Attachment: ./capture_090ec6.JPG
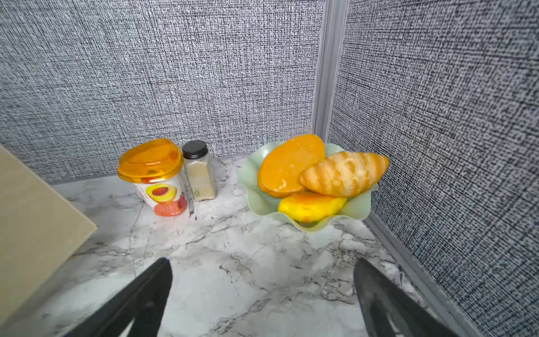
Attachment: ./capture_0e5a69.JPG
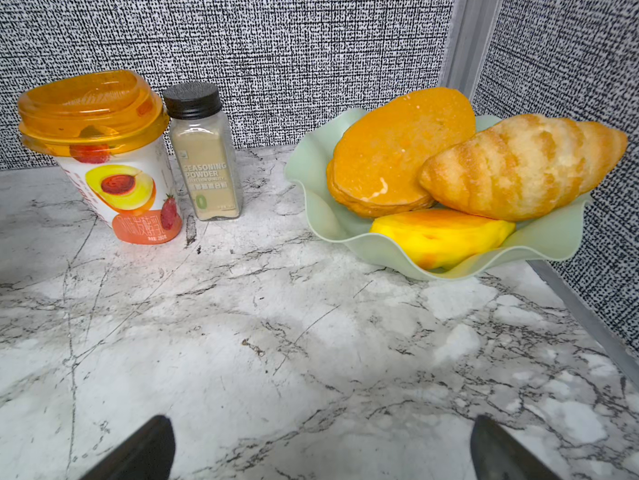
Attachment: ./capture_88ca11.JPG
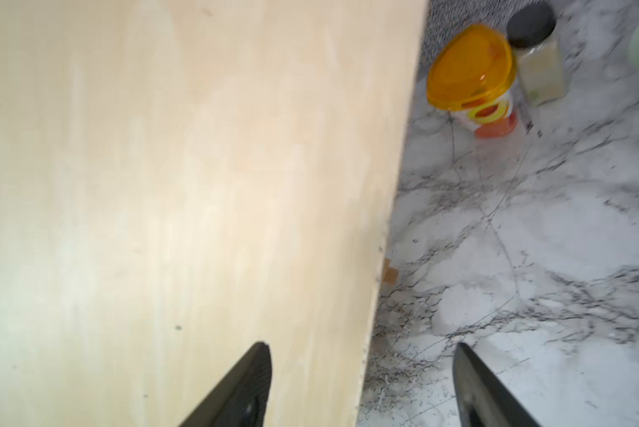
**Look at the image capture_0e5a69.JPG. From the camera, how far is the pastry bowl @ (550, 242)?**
~20.1 cm

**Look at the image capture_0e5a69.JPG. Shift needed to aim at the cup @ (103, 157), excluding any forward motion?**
Left 15.6 cm, up 5.3 cm

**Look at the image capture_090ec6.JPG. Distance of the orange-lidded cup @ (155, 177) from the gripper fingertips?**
~25.2 cm

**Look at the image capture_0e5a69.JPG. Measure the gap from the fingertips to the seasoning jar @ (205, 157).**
~23.8 cm

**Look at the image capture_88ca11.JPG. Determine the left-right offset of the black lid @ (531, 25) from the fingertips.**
Right 16.9 cm

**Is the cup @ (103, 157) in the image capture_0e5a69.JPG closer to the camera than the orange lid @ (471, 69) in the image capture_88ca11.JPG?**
Yes

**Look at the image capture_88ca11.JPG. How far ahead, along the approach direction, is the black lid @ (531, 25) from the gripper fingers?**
~26.6 cm

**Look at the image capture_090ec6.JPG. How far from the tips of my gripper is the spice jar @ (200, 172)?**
~27.4 cm

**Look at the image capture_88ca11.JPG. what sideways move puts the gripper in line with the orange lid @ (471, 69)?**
Right 11.6 cm

